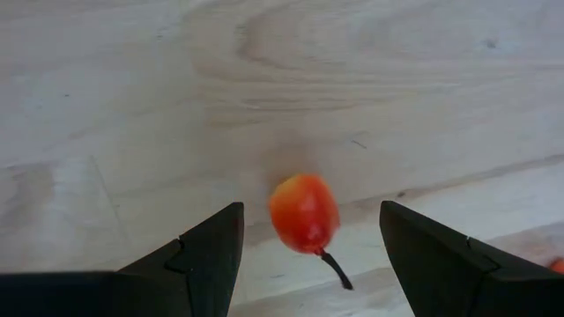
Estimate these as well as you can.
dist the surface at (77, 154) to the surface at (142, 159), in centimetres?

2.3 centimeters

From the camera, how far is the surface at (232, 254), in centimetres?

8.9 centimeters

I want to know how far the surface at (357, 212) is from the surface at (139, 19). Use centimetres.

12.2 centimeters

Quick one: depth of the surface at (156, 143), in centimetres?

11.0 centimeters

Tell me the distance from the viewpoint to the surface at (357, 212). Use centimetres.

14.2 centimeters

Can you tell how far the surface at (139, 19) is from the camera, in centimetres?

9.4 centimeters

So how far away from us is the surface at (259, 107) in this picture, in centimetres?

11.3 centimeters

